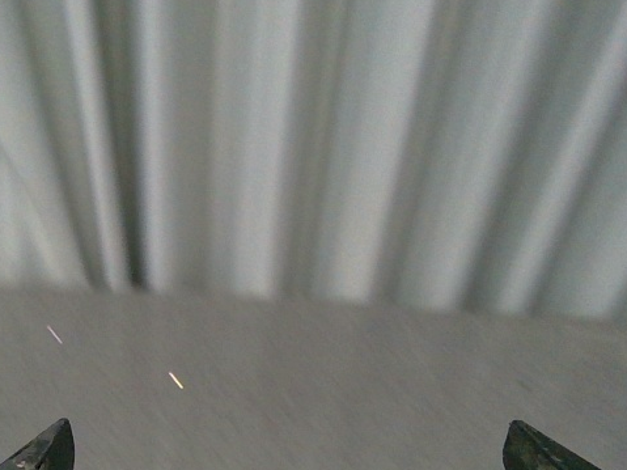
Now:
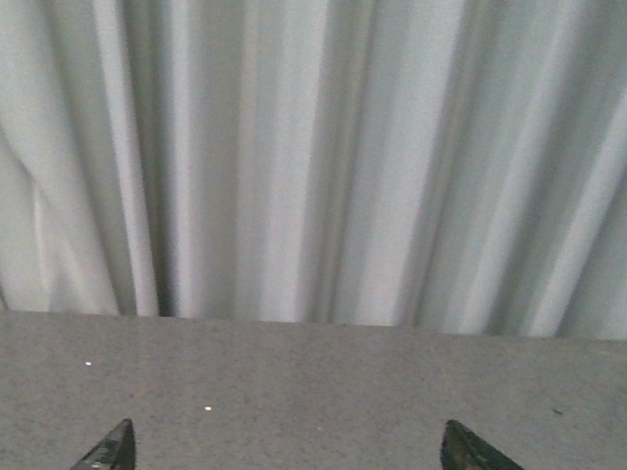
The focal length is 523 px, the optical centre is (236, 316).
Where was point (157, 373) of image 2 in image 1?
[127, 345]
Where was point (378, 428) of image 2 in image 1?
[349, 403]
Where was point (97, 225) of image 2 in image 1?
[65, 191]
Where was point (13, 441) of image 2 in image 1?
out of view
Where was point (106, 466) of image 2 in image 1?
on the gripper
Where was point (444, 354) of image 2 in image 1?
[417, 328]
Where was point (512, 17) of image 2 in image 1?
out of view
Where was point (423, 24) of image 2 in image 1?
out of view
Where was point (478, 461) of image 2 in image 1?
on the gripper
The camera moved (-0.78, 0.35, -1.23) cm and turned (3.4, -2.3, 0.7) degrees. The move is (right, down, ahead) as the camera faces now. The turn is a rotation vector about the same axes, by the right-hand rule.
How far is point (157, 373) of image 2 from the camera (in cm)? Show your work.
Match in image 1: (127, 345)
Lens distortion: small
Without the rotation = (127, 345) rotated by (-3.4, 2.3, -0.7) degrees = (149, 377)
Shift in x = 149 - 157 = -8 px, too small to triangulate
Depth by eye ≈ 58.7 cm
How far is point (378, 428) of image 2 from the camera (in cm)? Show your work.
Match in image 1: (349, 403)
Lens distortion: small
Without the rotation = (349, 403) rotated by (-3.4, 2.3, -0.7) degrees = (374, 435)
Shift in y = 435 - 428 = 7 px, too small to triangulate
Depth by eye ≈ 52.0 cm
